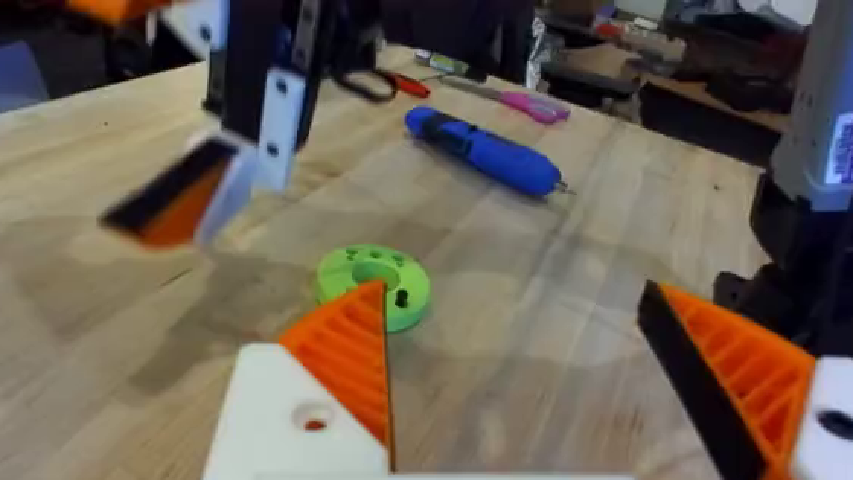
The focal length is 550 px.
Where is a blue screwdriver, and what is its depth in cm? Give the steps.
Position in the image: (515, 165)
Edges: (408, 111), (567, 191)
Span in pixels = √((567 − 408)² + (191 − 111)²) = 178 px
Real span ≈ 21.7 cm
Distance from the camera = focal length × real span / span in pixels = 550 × 21.7 / 178 = 67.1 cm
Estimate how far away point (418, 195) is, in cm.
58.3
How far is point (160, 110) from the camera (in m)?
0.635
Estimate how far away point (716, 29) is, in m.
1.696
